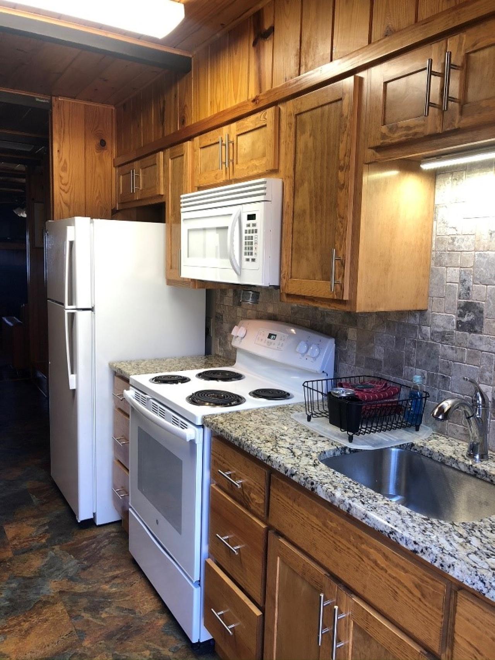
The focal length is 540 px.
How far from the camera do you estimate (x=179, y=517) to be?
208 cm

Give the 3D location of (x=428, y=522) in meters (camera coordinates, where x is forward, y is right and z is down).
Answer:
(1.20, 0.40, 0.43)

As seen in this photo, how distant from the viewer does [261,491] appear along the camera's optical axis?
5.49ft

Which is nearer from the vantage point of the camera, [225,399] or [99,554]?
[225,399]

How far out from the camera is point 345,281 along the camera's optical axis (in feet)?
5.71

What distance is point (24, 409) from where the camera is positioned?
16.9ft

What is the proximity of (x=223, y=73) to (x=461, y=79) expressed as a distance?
1.36m

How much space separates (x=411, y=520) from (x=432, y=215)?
3.41ft

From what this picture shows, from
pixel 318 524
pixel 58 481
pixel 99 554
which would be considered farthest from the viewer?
pixel 58 481

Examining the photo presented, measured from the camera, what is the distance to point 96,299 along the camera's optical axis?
2.82 meters

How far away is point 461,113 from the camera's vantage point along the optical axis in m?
1.37

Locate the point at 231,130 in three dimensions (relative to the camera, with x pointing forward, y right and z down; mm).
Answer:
(2338, -69, -860)

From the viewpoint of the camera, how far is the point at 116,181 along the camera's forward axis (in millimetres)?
3641

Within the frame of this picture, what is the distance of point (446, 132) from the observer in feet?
4.66

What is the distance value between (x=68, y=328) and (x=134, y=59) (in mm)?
1391

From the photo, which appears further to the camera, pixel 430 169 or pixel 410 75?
pixel 430 169

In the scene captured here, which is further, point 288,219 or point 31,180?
point 31,180

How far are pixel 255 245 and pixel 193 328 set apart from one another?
120 cm

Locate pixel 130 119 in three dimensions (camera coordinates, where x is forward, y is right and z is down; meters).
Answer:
(3.43, -0.74, -1.33)

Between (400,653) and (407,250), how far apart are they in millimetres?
1162

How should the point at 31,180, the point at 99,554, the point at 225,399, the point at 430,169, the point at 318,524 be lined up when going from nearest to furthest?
1. the point at 318,524
2. the point at 430,169
3. the point at 225,399
4. the point at 99,554
5. the point at 31,180

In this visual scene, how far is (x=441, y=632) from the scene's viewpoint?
1.08 meters

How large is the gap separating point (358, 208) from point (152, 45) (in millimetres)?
1579
